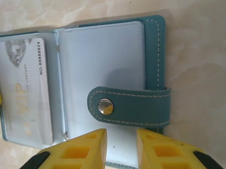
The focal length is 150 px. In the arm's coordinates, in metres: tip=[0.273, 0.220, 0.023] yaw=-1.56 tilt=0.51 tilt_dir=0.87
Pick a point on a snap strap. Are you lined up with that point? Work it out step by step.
Snap strap: pixel (130, 106)
Spot straight below the gripper: (125, 131)
Gap right in the image ~ 0.007 m
Gap up in the image ~ 0.021 m
Image right, in the arm's axes = (cos(yaw), sin(yaw)) = (cos(-1.56), sin(-1.56)) = (0.011, -1.000)
Image up, in the arm's axes = (-sin(yaw), cos(yaw)) = (1.000, 0.011)
Move = gap right * image right + gap up * image up = 0.007 * (0.011, -1.000) + 0.021 * (1.000, 0.011) = (0.021, -0.007) m
Goal = tip + move = (0.273, 0.220) + (0.021, -0.007) = (0.294, 0.213) m
Distance to move = sqrt(0.021**2 + (-0.007)**2) = 0.022 m
Lined up (within 0.02 m)? 0.022 >= 0.02, so no
